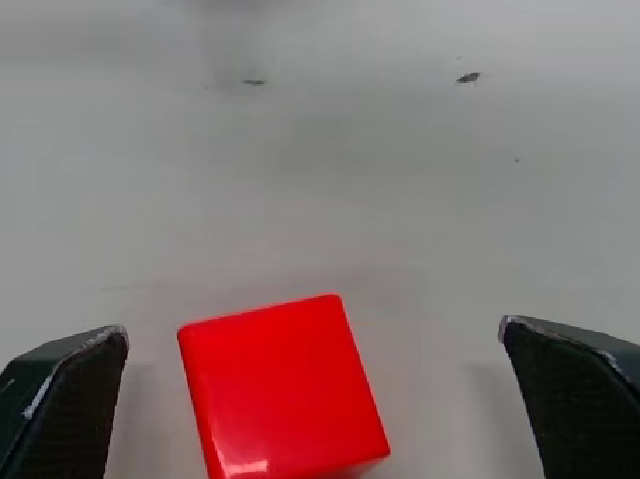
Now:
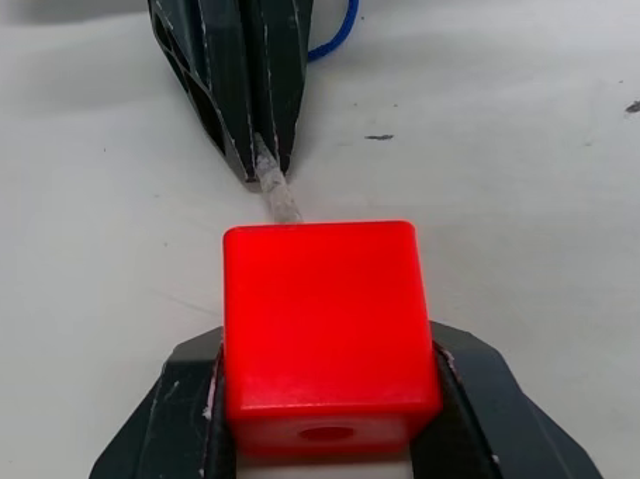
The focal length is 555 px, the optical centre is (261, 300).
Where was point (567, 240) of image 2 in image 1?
[384, 172]
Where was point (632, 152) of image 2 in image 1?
[452, 112]
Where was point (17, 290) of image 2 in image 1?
out of view
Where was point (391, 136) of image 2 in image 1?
[264, 83]
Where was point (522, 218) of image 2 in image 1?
[353, 153]
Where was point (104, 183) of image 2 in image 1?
[23, 99]
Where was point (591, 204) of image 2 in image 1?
[410, 147]
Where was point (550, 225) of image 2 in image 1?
[374, 160]
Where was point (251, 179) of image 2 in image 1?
moved
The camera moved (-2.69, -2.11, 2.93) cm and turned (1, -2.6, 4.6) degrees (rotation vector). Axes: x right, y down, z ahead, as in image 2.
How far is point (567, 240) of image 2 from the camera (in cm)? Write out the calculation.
Match in image 1: (384, 172)
Lens distortion: small
With the camera's turn undone = (384, 172) rotated by (-1, 2.6, -4.6) degrees = (400, 170)
Parallax in x = 400 - 567 = -167 px
Pixels from centre = 400 - 261 = 139 px
Depth = (focal length * move right - pixels from centre * move ahead) / parallax = (555 * (-2.69) - 139 * 2.93) / (-167) = (-1492.95 - 407.27) / (-167) = -1900.22 / (-167) = 11.4 cm
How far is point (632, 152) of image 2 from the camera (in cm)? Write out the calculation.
Match in image 1: (452, 112)
Lens distortion: too large to triangulate
Depth: about 12.1 cm
